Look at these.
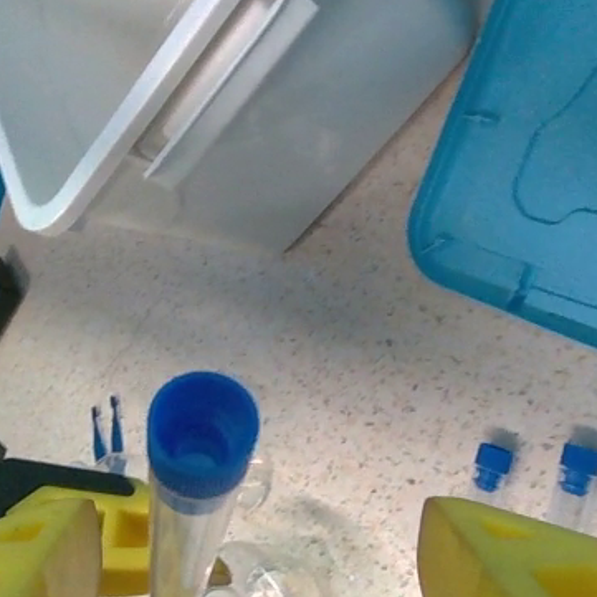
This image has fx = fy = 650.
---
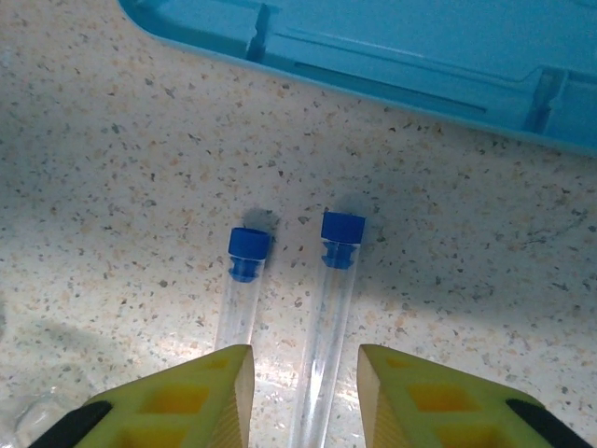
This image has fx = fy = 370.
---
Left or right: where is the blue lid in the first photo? right
